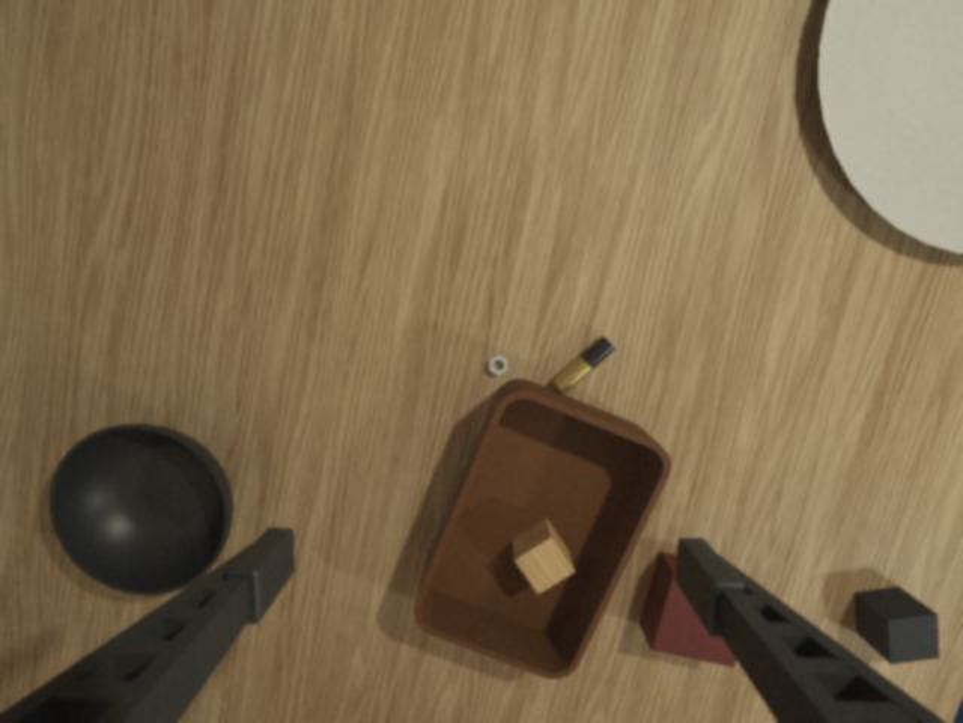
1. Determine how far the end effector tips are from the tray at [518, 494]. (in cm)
29.1
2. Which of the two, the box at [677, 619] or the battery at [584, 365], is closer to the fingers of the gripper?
battery
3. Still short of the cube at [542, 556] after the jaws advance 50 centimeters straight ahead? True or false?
False.
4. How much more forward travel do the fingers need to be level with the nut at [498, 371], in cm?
26.9
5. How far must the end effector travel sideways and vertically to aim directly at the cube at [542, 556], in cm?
4.0 right; 13.1 down
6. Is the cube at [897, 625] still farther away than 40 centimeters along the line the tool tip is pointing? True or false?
False.
